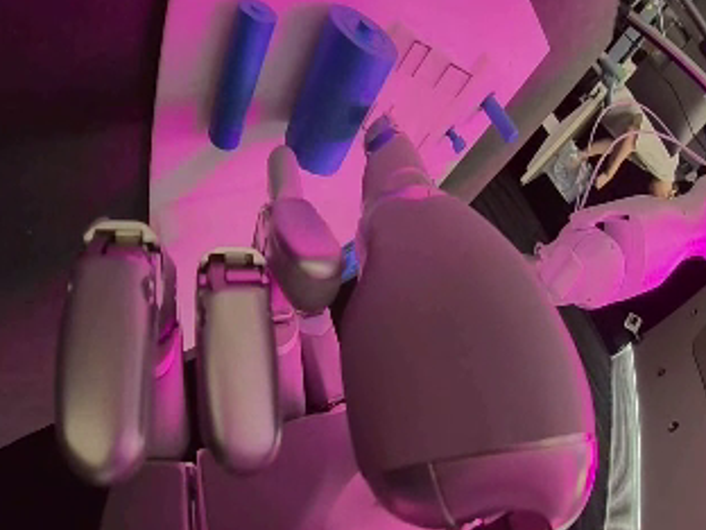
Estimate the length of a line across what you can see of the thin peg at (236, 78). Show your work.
Physical span ≈ 4.9 cm
Opposite edges: (216, 145), (260, 2)
Apparent span = sqrt((260 - 216)^2 + (145 - 2)^2) = 150 px
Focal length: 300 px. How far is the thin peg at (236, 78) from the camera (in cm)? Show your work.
Distance from the camera = focal length * physical span / apparent span = 300 * 4.9 / 150 = 9.8 cm
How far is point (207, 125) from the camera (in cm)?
12.2
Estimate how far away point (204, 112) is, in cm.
11.7
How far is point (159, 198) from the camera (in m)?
0.13
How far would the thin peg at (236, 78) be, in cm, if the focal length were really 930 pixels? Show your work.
Distance from the camera = focal length * physical span / apparent span = 930 * 4.9 / 150 = 30.4 cm
